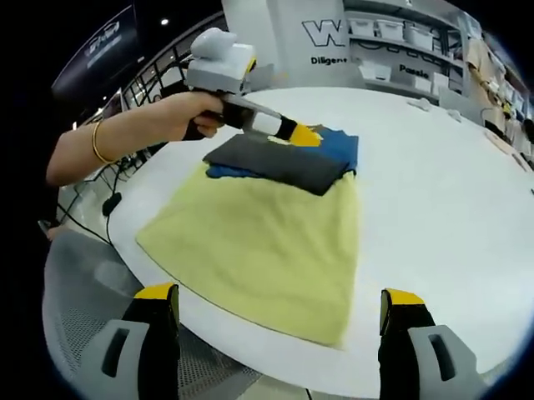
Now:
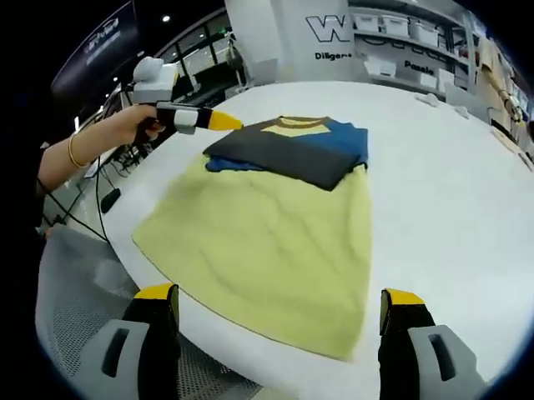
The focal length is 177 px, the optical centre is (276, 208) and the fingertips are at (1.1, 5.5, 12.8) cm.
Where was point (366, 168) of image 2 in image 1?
[355, 175]
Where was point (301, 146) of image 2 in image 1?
[295, 154]
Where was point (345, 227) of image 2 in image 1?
[334, 230]
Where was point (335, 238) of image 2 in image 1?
[325, 240]
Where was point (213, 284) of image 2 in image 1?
[214, 280]
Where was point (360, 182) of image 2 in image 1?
[348, 188]
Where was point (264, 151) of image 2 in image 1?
[260, 158]
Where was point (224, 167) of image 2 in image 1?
[224, 173]
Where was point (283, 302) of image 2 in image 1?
[279, 296]
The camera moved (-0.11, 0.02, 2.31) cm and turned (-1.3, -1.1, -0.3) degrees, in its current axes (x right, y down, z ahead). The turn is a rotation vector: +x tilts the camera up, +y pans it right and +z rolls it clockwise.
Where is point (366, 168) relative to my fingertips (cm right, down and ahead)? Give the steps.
In image 1: (355, 175)
Lens distortion: too large to triangulate
Estimated depth ≈ 23.1 cm
Right of the camera ≈ 13.2 cm
Down from the camera ≈ -5.9 cm
From the fingertips = (right, down, depth) − fingertips = (13.2, -5.9, 23.1) − (1.1, 5.5, 12.8) = (12.1, -11.4, 10.3) cm
Between the fingers? no
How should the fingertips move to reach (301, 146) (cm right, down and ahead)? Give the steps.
In image 1: (295, 154)
Lens distortion: small
Corrected for the turn = (295, 154) rotated by (1.3, 1.1, 0.3) degrees = (299, 150)
Disparity in y = 150 − 146 = 4 px, too small to triangulate
Estimated depth ≈ 30.3 cm
Right of the camera ≈ 4.5 cm
Down from the camera ≈ -11.3 cm
From the fingertips = (right, down, depth) − fingertips = (4.5, -11.3, 30.3) − (1.1, 5.5, 12.8) = (3.4, -16.8, 17.5) cm
Between the fingers? no
